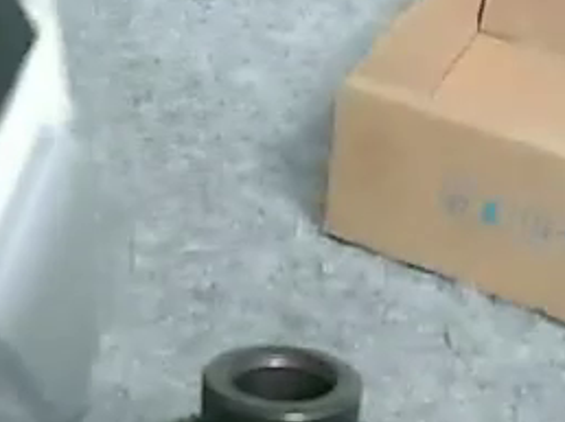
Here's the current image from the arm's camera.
Question: Depth to pixel [285, 38], please. Use cm. A rough figure will do. Answer in a sentence.
Answer: Seen from the camera, pixel [285, 38] lies at a depth of 38 centimeters.

Question: What distance separates pixel [386, 1] from pixel [104, 31], in cm? A rough figure will do. Answer in a sentence.
Answer: In the real scene, pixel [386, 1] and pixel [104, 31] are separated by 12 centimeters, point to point.

Question: What depth does the camera see pixel [412, 33] at, in cm? A rough figure will do. Answer in a sentence.
Answer: Seen from the camera, pixel [412, 33] lies at a depth of 30 centimeters.

Question: Estimate the distance that separates pixel [336, 418] and pixel [412, 33]. Use cm. A rough figure will do. Answer in a sentence.
Answer: distance from pixel [336, 418] to pixel [412, 33] is roughly 21 centimeters

Question: Tell me which of pixel [480, 256] and pixel [104, 31] is more distant from the lens. Answer in a sentence.
Answer: Between pixel [104, 31] and pixel [480, 256], the one that lies farther from the camera is pixel [104, 31].

Question: Camera-to-pixel [386, 1] range, in cm? A rough figure will do. Answer in a sentence.
Answer: Seen from the camera, pixel [386, 1] lies at a depth of 41 centimeters.

Question: Which has the lower depth value, pixel [222, 151] or pixel [336, 418]? Answer in a sentence.
Answer: Of pixel [222, 151] and pixel [336, 418], the camera is closer to pixel [336, 418].

Question: Judging from the image, how far is pixel [222, 151] from pixel [480, 256], in cm? A rough figure will do. Answer in a sentence.
Answer: The actual distance between pixel [222, 151] and pixel [480, 256] is close to 10 centimeters.

